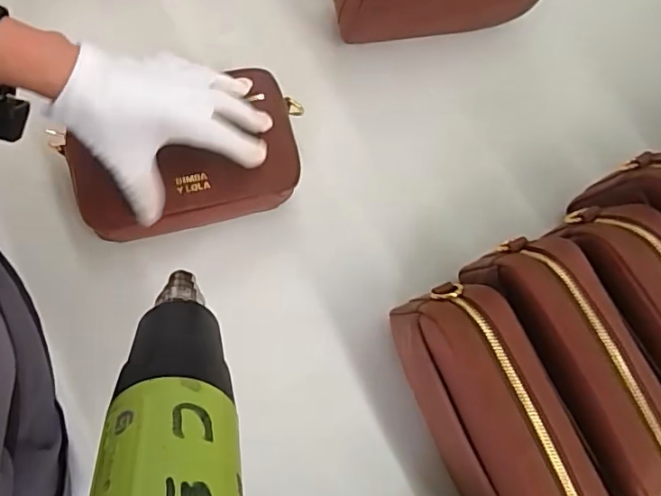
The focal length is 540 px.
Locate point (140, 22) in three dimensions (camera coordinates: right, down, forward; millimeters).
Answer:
(-197, -234, 525)

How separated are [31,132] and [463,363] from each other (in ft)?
1.348

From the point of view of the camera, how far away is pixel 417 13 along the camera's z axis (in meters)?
0.511

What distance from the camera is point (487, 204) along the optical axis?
0.549m

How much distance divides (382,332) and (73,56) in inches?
13.36

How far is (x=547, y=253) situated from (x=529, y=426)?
121mm

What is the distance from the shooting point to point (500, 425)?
1.327ft

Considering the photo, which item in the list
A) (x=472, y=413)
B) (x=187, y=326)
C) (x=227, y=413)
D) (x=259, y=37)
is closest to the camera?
(x=227, y=413)

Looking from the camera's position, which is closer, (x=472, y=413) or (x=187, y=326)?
(x=187, y=326)

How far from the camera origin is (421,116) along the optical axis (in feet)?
1.841

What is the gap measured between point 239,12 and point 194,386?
0.420 metres

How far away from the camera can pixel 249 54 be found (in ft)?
1.788

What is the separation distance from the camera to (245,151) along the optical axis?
0.424 m

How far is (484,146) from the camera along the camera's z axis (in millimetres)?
564

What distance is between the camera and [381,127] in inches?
21.83

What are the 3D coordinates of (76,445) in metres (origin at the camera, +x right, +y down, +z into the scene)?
(-0.211, 0.163, 0.434)

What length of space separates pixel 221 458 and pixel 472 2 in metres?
0.442

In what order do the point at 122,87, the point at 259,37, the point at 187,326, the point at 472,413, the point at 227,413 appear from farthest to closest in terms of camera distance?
the point at 259,37
the point at 472,413
the point at 122,87
the point at 187,326
the point at 227,413

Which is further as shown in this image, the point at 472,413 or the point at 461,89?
the point at 461,89

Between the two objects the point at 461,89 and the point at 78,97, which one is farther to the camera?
the point at 461,89

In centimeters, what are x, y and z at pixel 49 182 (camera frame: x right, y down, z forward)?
(-26.5, -6.2, 47.4)

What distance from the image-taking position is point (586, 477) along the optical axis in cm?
40.1

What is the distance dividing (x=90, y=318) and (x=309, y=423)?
217mm
